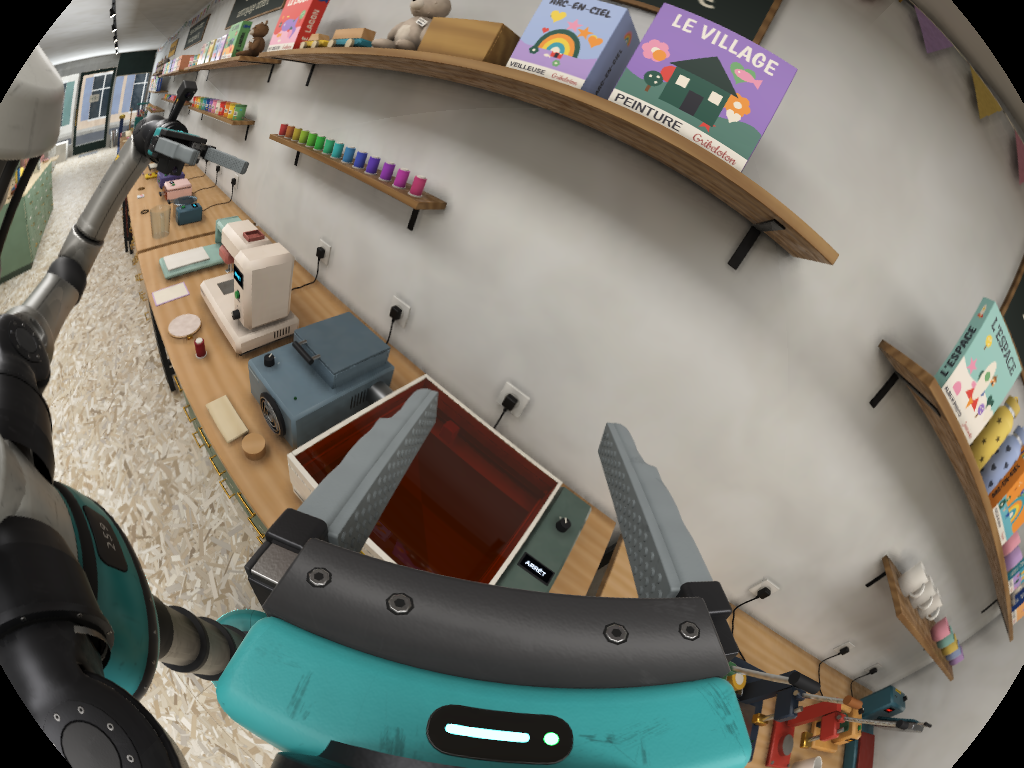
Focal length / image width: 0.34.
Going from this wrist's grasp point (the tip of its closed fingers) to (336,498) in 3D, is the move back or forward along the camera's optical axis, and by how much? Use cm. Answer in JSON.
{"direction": "back", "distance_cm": 8.6}

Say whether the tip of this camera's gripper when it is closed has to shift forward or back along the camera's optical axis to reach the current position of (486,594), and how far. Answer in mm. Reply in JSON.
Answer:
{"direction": "back", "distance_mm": 113}

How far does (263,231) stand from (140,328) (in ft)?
4.643

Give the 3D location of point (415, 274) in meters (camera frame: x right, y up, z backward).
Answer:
(-0.298, 0.338, -1.023)

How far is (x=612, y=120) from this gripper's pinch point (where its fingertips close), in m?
0.562

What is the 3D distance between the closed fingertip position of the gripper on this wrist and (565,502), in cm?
69.9

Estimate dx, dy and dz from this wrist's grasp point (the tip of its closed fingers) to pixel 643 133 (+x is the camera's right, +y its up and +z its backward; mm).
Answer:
(204, 414, -263)

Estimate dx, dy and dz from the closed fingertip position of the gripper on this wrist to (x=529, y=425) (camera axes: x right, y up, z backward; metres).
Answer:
(0.048, -0.104, -0.867)

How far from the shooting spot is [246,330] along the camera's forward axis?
83.7 cm

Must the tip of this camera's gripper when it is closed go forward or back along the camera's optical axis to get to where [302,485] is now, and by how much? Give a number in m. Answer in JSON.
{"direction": "forward", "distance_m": 0.431}

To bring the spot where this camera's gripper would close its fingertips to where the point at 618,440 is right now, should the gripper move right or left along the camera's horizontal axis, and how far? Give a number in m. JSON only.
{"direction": "right", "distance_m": 0.042}

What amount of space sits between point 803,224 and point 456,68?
27.05 inches

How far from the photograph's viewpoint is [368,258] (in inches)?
43.14

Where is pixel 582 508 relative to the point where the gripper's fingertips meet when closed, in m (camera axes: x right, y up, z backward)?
(0.168, -0.284, -0.641)

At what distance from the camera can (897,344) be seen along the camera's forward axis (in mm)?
445

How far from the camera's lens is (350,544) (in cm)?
7.8

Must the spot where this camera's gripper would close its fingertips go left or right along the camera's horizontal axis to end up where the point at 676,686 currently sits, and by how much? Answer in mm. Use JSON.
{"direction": "right", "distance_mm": 22}

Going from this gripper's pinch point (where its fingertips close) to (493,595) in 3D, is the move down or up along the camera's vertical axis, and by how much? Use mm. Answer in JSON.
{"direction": "down", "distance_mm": 18}

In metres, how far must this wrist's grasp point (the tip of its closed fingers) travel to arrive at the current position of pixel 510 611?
0.118

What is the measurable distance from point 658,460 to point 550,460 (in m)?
0.328
